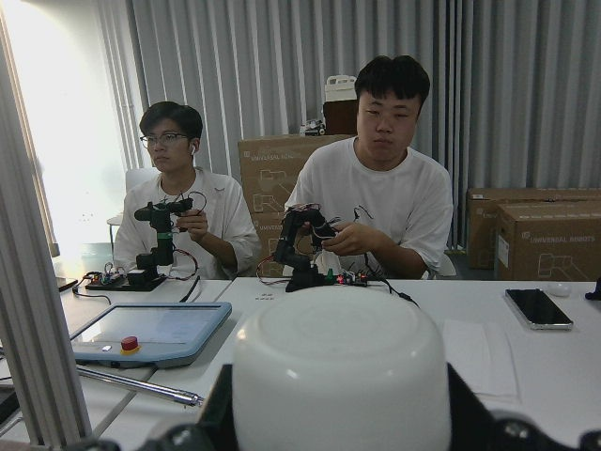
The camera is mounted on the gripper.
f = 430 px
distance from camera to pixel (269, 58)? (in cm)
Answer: 307.3 centimeters
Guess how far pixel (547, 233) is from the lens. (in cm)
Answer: 235.3 centimeters
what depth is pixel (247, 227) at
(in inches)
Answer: 62.2 inches
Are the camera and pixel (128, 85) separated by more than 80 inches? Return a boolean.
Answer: True
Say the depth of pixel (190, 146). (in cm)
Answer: 143.8 centimeters
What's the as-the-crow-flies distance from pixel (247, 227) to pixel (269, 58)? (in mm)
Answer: 1903 millimeters
